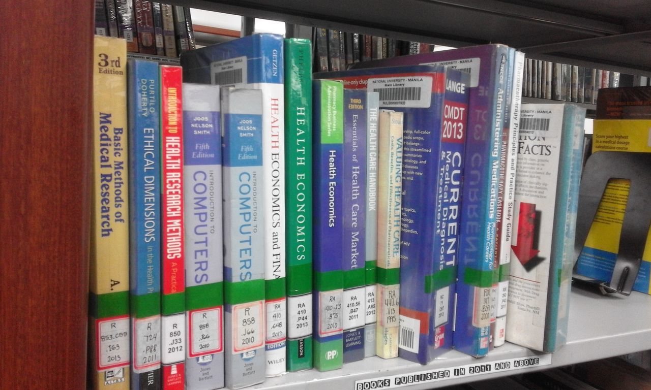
How wide does the book spine at (297, 203) measure?
A) 7.0 centimeters
B) 1.8 centimeters
C) 3.5 centimeters
Answer:
B)
The yellow book spine at (389, 231) width?
A) 3.0 centimeters
B) 1.8 centimeters
Answer:
B)
How long would the book spine at (297, 203) be if I held it up to a ruler?
A) 11.7 centimeters
B) 5.4 centimeters
C) 25.2 centimeters
D) 2.5 centimeters
Answer:
C)
Figure out the length of the yellow book spine at (389, 231).
A) 33.2 centimeters
B) 20.3 centimeters
Answer:
B)
What's the 3D distance the book spine at (297, 203) to the yellow book spine at (389, 231)?
A) 8.7 centimeters
B) 19.1 centimeters
C) 92.2 centimeters
D) 42.0 centimeters
Answer:
A)
